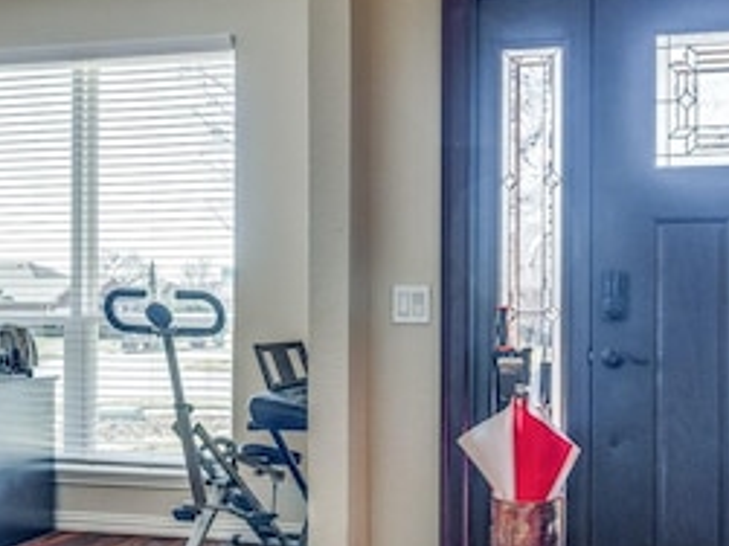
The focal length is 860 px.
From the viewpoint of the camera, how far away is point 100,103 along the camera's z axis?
4579 mm

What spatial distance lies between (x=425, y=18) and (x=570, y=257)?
0.86m

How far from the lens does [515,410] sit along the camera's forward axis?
92.5 inches

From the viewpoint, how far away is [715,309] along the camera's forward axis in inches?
95.6

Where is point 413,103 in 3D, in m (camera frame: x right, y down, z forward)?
(0.16, -0.52, 2.68)

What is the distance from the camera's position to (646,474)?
2.47 metres

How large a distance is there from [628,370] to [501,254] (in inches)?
20.7

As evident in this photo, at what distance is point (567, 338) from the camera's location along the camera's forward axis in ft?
8.40

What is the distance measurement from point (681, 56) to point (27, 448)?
353 centimetres

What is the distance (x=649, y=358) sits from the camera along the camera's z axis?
8.14ft

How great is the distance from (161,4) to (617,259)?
9.64ft

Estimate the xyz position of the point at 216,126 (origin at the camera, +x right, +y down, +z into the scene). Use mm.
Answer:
(-717, -718, 4372)

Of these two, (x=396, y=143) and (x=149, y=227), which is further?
(x=149, y=227)

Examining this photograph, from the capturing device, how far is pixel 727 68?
2.46 meters

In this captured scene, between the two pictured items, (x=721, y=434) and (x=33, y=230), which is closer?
(x=721, y=434)

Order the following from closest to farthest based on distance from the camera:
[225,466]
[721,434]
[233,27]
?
[721,434] → [225,466] → [233,27]

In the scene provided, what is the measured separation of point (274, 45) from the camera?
14.0 ft

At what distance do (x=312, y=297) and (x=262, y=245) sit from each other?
177 centimetres

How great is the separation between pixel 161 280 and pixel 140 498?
111 centimetres

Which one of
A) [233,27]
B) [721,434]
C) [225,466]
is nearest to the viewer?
[721,434]

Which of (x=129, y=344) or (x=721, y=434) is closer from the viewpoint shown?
(x=721, y=434)

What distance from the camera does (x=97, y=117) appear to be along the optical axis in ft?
15.0

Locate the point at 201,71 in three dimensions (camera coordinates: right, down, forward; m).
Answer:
(-0.79, -1.00, 4.42)
